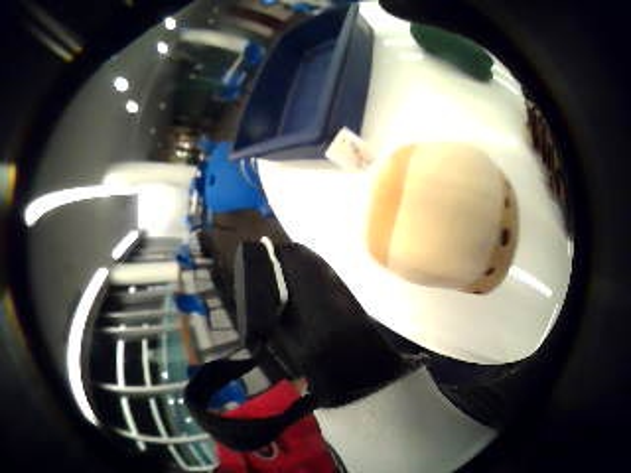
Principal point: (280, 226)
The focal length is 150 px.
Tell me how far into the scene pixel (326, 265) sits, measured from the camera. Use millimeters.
222
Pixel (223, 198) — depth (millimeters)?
718
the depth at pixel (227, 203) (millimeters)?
727
